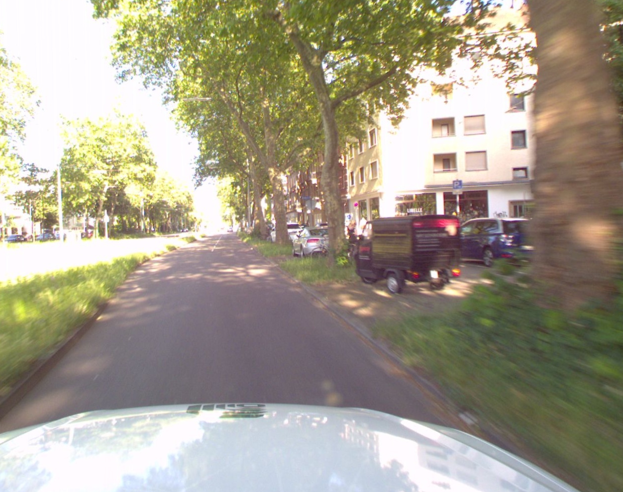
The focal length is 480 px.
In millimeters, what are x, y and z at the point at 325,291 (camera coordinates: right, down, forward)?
(198, 936, 10474)

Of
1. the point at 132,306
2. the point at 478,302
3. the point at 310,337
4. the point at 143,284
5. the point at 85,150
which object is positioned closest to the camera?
the point at 478,302

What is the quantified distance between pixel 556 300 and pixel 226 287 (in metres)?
8.00

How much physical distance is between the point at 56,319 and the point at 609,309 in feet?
20.3

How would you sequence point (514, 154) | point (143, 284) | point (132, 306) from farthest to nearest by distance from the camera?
1. point (514, 154)
2. point (143, 284)
3. point (132, 306)

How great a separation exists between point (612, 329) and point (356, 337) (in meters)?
3.02

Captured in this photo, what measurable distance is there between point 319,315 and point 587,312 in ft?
13.9

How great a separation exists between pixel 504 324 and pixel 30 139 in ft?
174

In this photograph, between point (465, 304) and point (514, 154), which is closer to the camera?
point (465, 304)

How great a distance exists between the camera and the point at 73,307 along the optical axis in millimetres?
7026

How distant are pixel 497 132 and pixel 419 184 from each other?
22.7 feet

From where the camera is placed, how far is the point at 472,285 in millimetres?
5353

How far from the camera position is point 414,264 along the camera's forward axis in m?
9.91

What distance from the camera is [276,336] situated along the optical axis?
21.4 feet

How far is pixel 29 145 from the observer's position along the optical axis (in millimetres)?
46094

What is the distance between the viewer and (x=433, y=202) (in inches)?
1859

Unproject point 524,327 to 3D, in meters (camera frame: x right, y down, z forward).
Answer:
(1.86, 0.72, 4.91)

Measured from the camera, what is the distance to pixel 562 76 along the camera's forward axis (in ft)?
16.3

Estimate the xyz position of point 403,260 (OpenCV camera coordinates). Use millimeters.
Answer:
(1696, 267, 10027)

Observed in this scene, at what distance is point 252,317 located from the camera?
25.7 feet

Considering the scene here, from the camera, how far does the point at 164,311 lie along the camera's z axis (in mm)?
8304

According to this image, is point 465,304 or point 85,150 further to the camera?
point 85,150

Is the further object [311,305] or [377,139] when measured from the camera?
[377,139]
